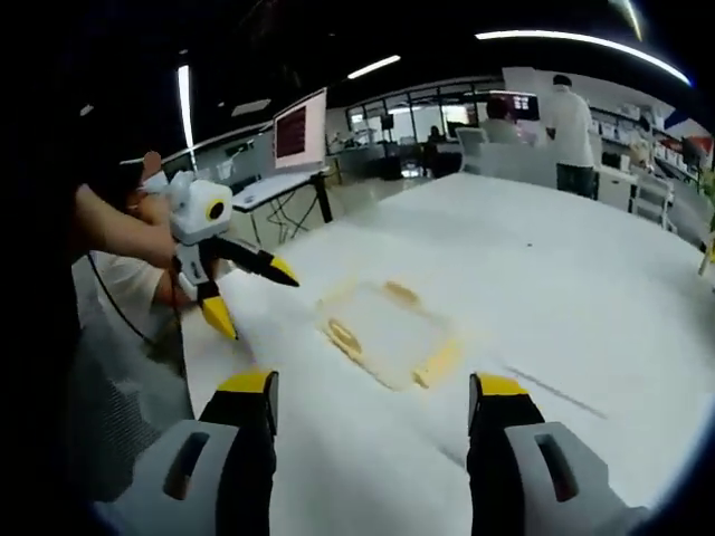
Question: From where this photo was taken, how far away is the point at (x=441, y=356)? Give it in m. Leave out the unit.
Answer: 0.234

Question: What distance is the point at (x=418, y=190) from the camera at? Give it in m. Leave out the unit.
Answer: 0.850

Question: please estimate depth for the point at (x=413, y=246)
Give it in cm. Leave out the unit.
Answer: 46.1

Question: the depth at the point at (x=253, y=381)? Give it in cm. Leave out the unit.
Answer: 8.9

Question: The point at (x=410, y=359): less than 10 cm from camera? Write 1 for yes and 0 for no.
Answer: 0

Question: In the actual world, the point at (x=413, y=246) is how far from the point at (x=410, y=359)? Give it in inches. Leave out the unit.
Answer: 10.5

